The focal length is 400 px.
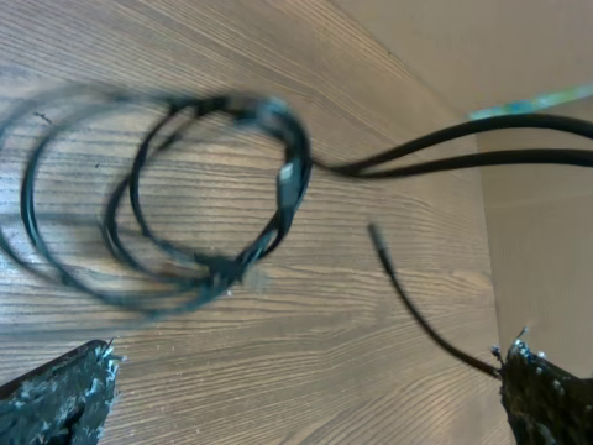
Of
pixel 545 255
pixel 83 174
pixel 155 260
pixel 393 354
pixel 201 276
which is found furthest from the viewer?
pixel 545 255

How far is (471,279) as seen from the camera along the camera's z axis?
831mm

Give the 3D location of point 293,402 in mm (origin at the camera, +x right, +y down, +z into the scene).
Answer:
(-3, 179, 400)

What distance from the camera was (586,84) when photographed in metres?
0.819

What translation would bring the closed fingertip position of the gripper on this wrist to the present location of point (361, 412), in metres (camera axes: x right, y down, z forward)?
(0.076, 0.196, 0.386)

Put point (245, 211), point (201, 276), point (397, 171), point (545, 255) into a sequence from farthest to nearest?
point (545, 255) → point (397, 171) → point (245, 211) → point (201, 276)

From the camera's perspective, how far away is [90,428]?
87 millimetres

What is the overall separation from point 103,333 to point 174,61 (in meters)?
0.230

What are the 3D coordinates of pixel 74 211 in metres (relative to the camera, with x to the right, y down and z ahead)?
(-0.149, -0.007, 0.277)

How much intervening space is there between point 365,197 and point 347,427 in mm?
290

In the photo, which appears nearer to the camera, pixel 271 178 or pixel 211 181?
pixel 211 181

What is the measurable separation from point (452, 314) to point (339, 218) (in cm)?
37.3

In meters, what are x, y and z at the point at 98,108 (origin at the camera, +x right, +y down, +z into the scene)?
(-0.144, -0.083, 0.298)

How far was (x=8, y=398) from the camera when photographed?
2.61 inches

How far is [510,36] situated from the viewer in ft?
2.153

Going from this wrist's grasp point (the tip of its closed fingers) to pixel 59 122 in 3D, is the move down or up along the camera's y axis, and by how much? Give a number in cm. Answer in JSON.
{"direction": "up", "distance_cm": 10.1}

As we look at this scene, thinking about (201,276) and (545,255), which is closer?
(201,276)

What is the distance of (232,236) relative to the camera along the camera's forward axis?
0.374 meters

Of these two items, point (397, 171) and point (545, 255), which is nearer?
point (397, 171)

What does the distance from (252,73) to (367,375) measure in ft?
1.254

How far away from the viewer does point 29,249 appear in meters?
0.254

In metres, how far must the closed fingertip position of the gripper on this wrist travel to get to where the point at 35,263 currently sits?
0.230

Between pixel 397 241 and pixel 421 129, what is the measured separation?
256mm

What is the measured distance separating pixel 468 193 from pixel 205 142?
71.1cm

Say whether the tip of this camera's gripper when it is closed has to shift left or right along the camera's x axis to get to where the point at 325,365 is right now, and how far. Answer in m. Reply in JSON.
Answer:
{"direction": "right", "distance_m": 0.030}

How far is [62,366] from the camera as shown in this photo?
7.8cm

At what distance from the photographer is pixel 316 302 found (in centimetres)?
45.0
